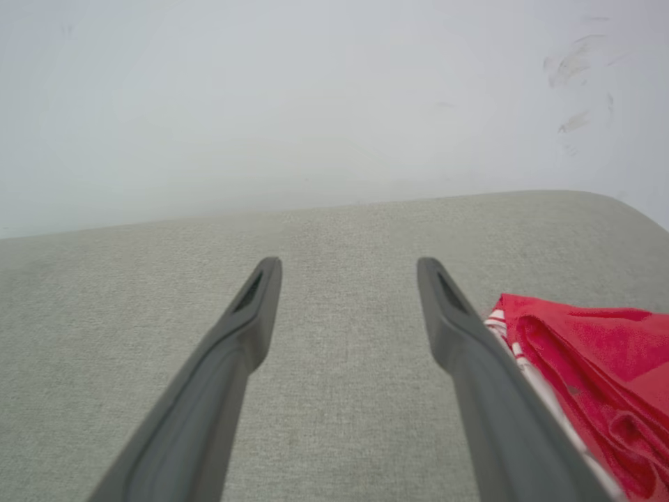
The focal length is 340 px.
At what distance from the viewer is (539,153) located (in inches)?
21.54

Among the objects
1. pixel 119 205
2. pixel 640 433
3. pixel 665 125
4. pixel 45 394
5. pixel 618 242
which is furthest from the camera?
pixel 119 205

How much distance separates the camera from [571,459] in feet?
0.172

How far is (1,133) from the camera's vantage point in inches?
23.63

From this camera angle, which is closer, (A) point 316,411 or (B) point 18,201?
(A) point 316,411

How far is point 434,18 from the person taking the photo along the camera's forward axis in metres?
0.456

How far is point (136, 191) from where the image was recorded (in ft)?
2.120

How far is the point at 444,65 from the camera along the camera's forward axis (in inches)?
19.21

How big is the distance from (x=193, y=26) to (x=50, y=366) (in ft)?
1.542

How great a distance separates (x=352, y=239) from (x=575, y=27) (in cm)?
44.4

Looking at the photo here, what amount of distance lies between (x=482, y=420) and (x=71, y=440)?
265mm

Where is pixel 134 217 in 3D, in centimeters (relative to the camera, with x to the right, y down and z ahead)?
(-39.8, -6.6, 67.8)

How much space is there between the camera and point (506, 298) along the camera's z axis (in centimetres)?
24.6

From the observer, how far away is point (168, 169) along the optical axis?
0.616 m

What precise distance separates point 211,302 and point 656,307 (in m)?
0.356

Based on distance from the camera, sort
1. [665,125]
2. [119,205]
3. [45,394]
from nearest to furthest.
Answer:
[45,394] → [665,125] → [119,205]

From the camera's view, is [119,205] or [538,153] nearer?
[538,153]

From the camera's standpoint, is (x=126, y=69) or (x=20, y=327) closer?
(x=20, y=327)

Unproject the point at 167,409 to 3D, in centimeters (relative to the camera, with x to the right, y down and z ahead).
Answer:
(-3.0, 2.9, 6.2)

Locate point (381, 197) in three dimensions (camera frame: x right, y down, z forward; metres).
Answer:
(0.085, -0.097, 0.614)

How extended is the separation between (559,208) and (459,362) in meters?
0.376

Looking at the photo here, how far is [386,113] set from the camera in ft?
1.747

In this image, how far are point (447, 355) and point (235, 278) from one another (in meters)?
0.273
